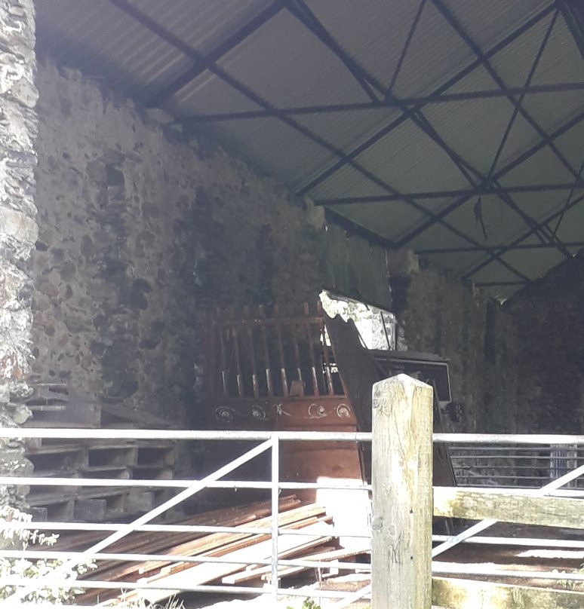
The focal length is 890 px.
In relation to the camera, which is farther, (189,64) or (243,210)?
(243,210)

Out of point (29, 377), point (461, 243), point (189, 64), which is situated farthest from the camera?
point (461, 243)

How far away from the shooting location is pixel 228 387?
8.59 meters

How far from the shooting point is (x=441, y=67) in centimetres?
1027

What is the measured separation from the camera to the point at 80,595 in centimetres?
489

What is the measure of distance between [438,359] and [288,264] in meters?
2.22

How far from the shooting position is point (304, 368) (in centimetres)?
845

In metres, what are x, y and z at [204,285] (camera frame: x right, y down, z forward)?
(-0.93, -0.20, 9.41)

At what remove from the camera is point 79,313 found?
7609mm

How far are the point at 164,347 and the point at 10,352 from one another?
12.8ft

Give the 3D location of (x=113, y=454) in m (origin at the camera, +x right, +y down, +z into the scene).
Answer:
(-1.32, 1.11, 6.55)

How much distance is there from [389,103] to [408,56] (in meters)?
0.64

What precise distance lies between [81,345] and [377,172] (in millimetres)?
5628

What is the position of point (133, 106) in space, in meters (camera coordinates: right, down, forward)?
(-1.52, -1.91, 8.52)

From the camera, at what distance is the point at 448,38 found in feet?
32.0

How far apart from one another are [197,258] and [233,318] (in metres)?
1.01

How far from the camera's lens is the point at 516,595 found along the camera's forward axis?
286 cm

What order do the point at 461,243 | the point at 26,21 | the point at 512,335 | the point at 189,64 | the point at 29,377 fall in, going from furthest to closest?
the point at 512,335, the point at 461,243, the point at 189,64, the point at 29,377, the point at 26,21

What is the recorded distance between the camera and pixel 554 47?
35.7ft

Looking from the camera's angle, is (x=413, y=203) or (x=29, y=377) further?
(x=413, y=203)

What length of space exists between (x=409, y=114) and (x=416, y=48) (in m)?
1.00

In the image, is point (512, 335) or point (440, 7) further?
point (512, 335)

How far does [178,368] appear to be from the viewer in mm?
8844
